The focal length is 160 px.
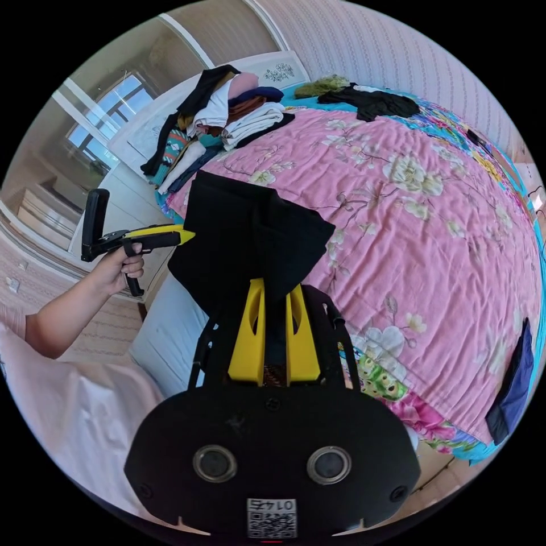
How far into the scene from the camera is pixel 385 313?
0.22 meters

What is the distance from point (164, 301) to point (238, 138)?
74.9 centimetres

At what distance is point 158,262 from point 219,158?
4.218 feet

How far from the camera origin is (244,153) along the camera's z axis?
538 millimetres

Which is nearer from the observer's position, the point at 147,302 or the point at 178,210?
the point at 178,210

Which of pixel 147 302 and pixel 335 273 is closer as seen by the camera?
pixel 335 273

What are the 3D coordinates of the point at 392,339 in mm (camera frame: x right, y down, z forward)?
(191, 100, 205)

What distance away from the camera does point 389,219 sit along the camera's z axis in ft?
0.85

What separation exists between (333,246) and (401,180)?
0.28 metres

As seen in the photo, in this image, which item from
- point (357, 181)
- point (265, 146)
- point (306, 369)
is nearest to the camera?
point (306, 369)

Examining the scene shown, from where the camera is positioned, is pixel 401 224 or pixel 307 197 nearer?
pixel 401 224

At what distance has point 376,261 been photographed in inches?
9.84

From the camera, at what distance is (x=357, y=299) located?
24.3 centimetres

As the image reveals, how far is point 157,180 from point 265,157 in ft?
1.87

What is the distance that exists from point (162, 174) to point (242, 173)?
0.48 m

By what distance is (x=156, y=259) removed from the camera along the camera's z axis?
1.35 m

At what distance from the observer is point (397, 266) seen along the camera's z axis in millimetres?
232

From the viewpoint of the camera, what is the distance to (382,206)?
276 millimetres

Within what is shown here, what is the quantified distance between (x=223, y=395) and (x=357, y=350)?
0.852 ft

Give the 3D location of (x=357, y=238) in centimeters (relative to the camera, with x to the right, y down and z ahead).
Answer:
(15.8, -7.5, 27.5)

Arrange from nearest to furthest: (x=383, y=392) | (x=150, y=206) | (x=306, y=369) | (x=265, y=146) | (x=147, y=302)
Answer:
(x=306, y=369), (x=383, y=392), (x=265, y=146), (x=150, y=206), (x=147, y=302)

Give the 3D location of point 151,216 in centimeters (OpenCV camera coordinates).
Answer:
(-105.8, -52.9, 107.0)

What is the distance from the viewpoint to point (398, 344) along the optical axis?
19.9cm
